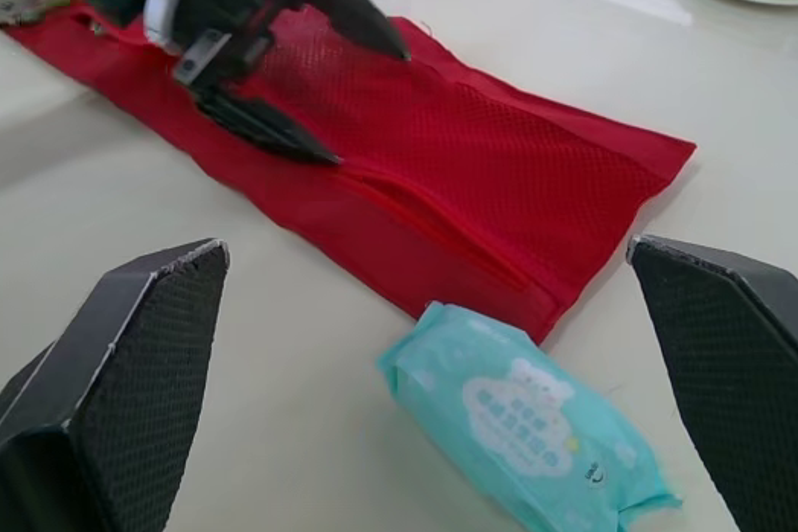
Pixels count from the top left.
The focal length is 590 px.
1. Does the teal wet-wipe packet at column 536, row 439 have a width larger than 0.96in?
yes
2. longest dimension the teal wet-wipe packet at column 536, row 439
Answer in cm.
9.0cm
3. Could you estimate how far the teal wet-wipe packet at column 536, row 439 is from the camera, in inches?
7.1in
